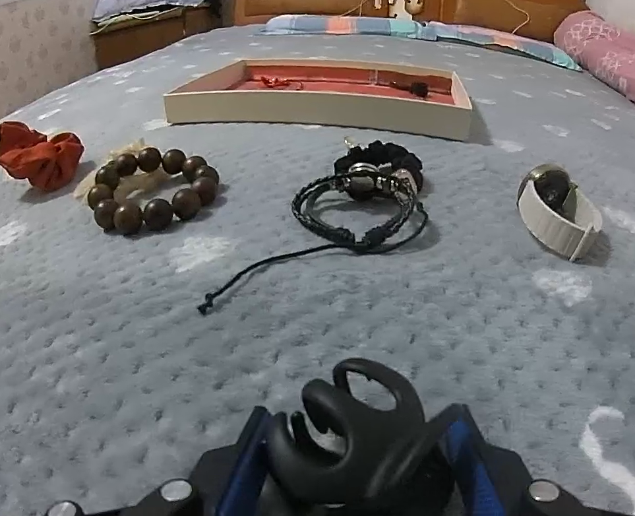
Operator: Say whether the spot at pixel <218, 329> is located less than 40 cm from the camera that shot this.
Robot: yes
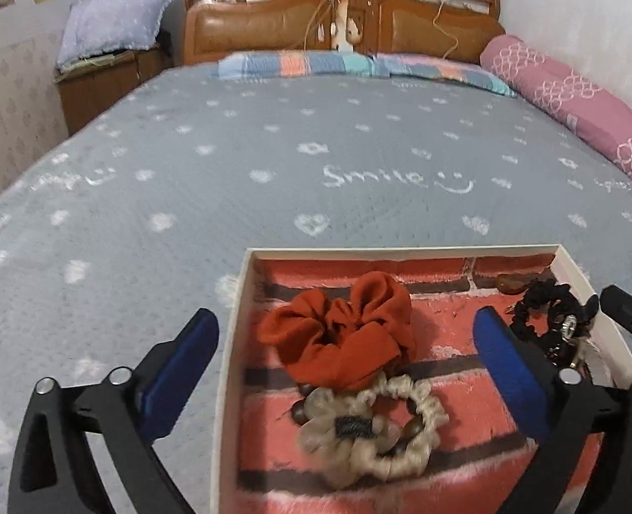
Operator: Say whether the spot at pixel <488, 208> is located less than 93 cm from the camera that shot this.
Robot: yes
